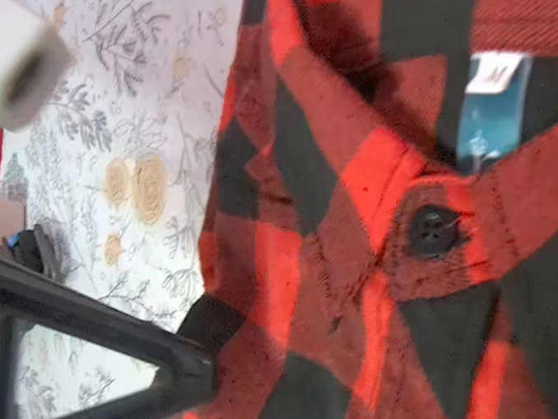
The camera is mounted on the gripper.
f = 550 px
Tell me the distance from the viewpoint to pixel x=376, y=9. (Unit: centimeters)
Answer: 15.8
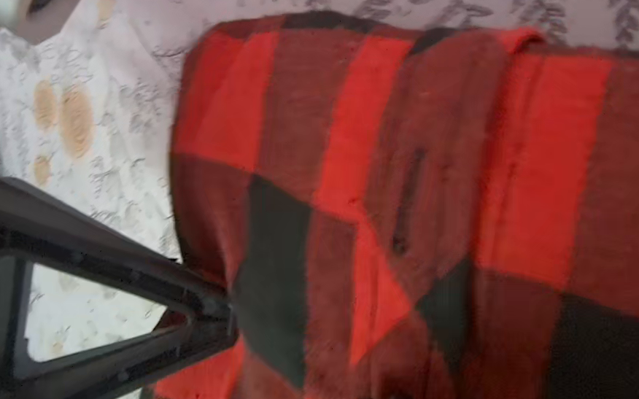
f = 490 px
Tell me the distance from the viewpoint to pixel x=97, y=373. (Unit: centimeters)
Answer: 13.9
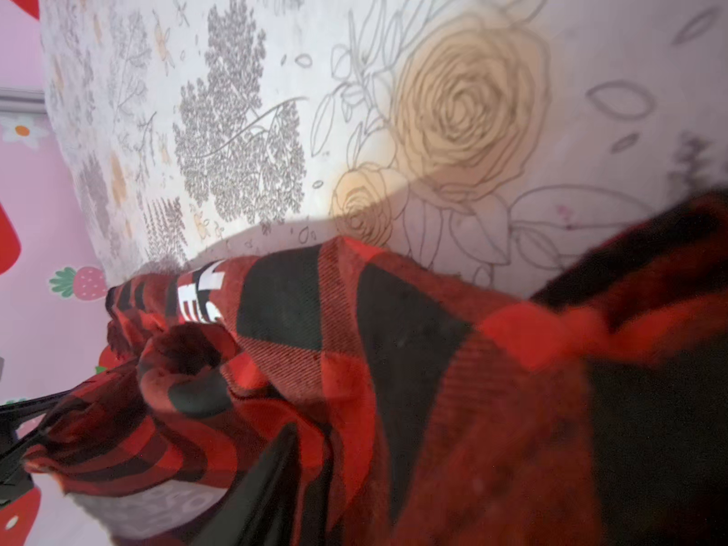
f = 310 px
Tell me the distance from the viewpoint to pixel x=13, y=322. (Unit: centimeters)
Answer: 54.4
